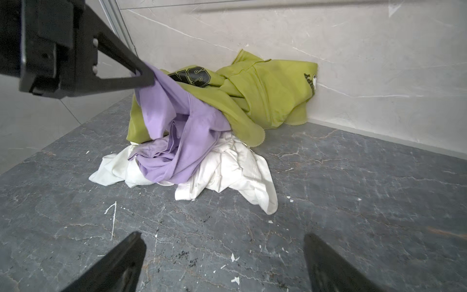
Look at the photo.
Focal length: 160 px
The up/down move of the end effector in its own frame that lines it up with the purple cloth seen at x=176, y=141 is 3.0 centimetres down.
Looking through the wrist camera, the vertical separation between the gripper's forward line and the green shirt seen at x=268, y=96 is 2.3 centimetres up.
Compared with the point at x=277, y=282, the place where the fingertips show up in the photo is higher.
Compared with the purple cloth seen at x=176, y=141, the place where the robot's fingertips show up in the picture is lower.
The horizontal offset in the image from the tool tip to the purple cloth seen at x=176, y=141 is 7.5 centimetres left.
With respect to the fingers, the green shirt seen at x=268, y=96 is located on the right.
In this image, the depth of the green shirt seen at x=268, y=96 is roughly 32.5 centimetres.
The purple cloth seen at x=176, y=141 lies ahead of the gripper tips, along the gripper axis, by 18.7 centimetres.
